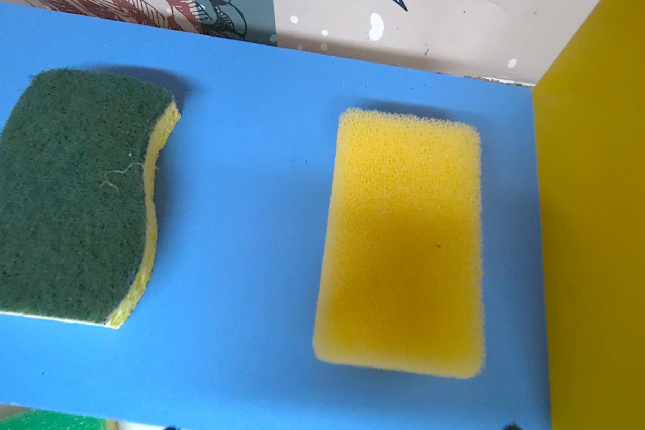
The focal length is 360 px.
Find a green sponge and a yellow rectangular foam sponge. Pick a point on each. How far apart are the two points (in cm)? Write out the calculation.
Green sponge: pixel (56, 257), depth ≈ 14.7 cm
Yellow rectangular foam sponge: pixel (399, 304), depth ≈ 14.7 cm
Offset across the image ≈ 14.2 cm
Depth offset = 14.7 - 14.7 = 0.0 cm
Straight-line distance = √(offset across the image² + depth offset²) = √(14.2² + 0.0²) = 14.2 cm
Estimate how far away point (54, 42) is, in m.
0.21
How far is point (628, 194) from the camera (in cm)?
13.6
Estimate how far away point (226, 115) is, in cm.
20.1
